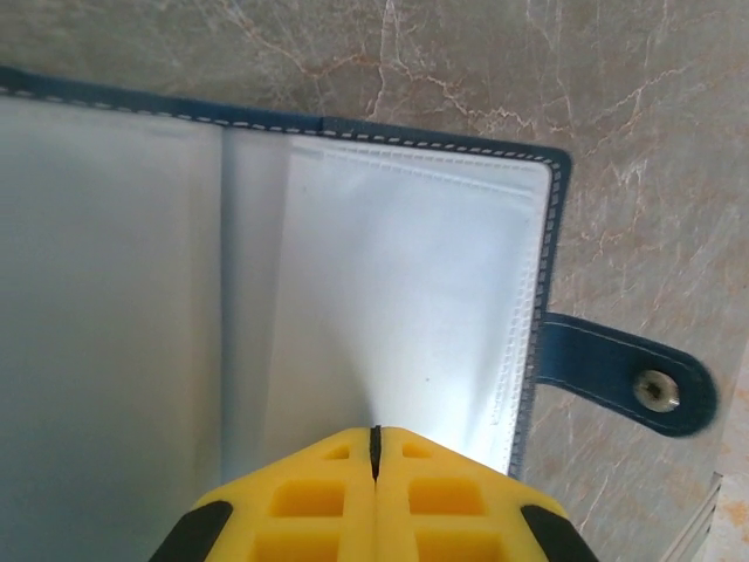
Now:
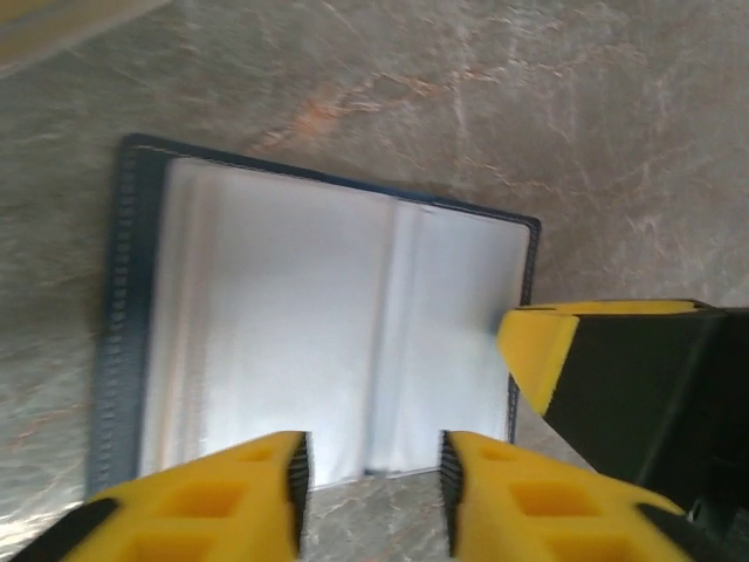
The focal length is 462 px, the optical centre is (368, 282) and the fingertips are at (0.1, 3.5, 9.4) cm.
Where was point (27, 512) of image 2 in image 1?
out of view
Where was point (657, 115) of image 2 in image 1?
[657, 18]
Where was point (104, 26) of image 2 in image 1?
out of view
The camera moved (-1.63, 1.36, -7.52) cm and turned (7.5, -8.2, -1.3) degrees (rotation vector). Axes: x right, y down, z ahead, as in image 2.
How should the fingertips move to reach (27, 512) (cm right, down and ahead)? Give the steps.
Same point in image 1: out of view, so can't triangulate
Depth by eye ≈ 11.9 cm
Right of the camera = (x - centre x) * depth / focal length = (27 - 368) * 11.9 / 462 = -8.8 cm
Down from the camera = (y - centre y) * depth / focal length = (512 - 282) * 11.9 / 462 = 5.9 cm
From the fingertips = (right, down, depth) - fingertips = (-8.8, 5.9, 11.9) - (0.1, 3.5, 9.4) = (-8.9, 2.4, 2.5) cm
Would the fingertips close on that exact spot? no
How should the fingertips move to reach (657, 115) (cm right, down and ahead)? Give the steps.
Same point in image 1: (657, 18)
Lens distortion: small
With the camera's turn undone = (657, 18) rotated by (-7.5, 8.2, 1.3) degrees = (741, 78)
Parallax in x = 741 - 657 = 84 px
Pixels from centre = 741 - 368 = 373 px
Depth = (focal length * move right - pixels from centre * move ahead) / parallax = (462 * (-1.63) - 373 * (-7.52)) / 84 = (-753.06 - (-2804.96)) / 84 = 2051.9 / 84 = 24.4 cm
Right of the camera ≈ 15.4 cm
Down from the camera ≈ -8.9 cm
From the fingertips = (right, down, depth) - fingertips = (15.4, -8.9, 24.4) - (0.1, 3.5, 9.4) = (15.3, -12.4, 15.0) cm
Would the fingertips close on that exact spot? no
